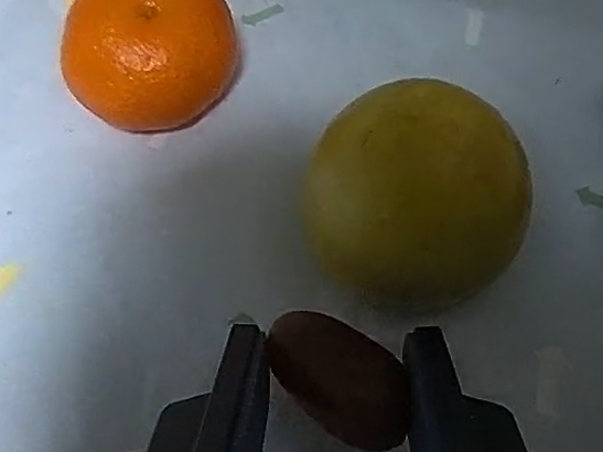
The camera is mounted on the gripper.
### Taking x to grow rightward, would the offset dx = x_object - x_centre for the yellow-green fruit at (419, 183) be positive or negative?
positive

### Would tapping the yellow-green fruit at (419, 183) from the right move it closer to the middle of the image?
yes

